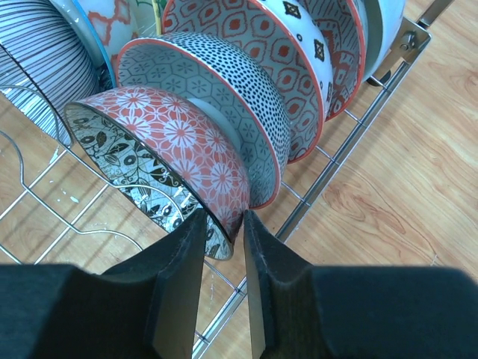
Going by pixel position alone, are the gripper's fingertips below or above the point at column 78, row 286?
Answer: above
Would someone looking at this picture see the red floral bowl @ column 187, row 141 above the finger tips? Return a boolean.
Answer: true
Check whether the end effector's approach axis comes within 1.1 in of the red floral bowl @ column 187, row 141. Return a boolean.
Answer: false
